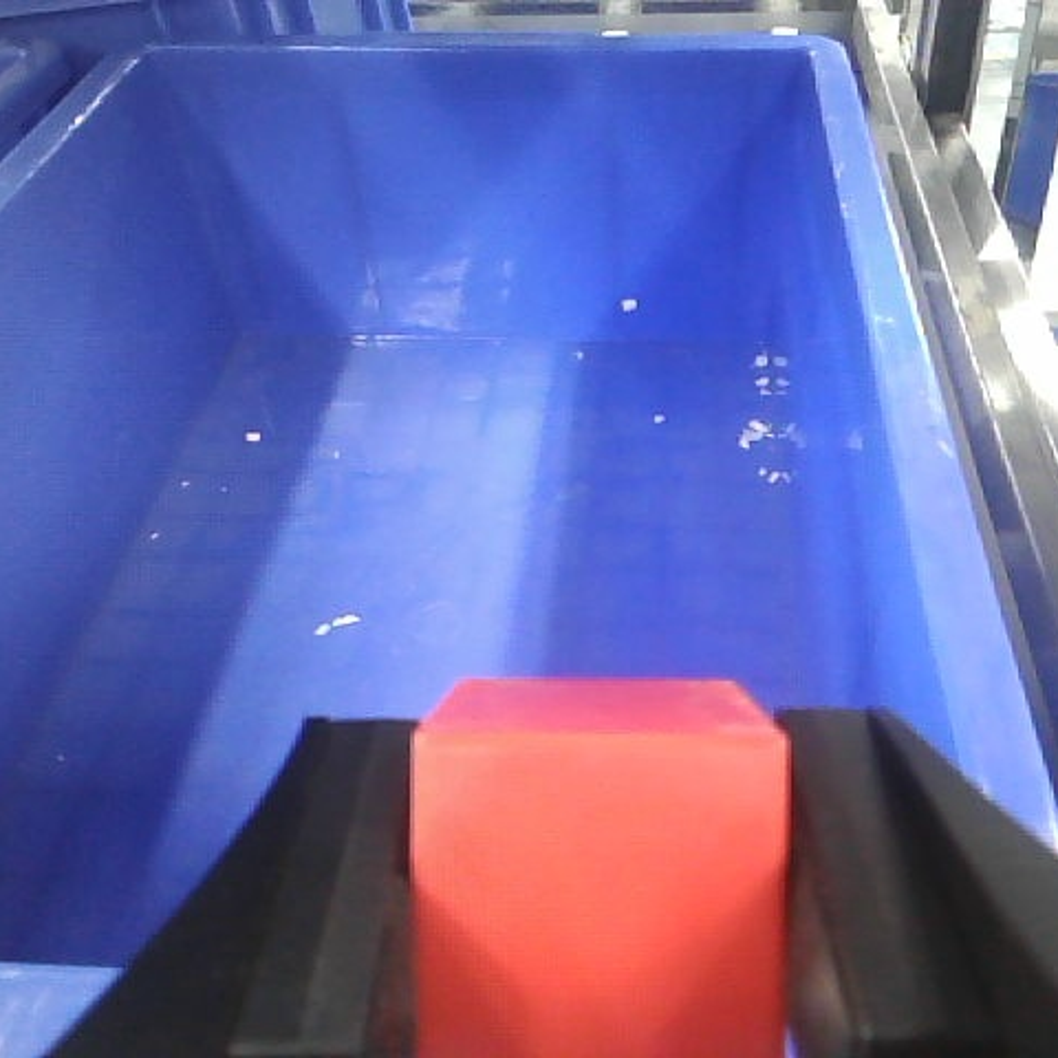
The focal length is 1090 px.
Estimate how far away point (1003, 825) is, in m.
0.085
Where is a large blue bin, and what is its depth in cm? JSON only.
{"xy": [338, 380], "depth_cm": 60.9}
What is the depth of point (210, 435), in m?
0.576
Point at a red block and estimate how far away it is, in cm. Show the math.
Position in the image: (602, 821)
Endpoints: (413, 869), (785, 869)
Apparent span = 785 − 413 = 372 px
Actual span ≈ 3.2 cm
Depth = focal length × actual span / apparent span = 1090 × 3.2 / 372 = 9.4 cm
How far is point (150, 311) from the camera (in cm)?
53.6
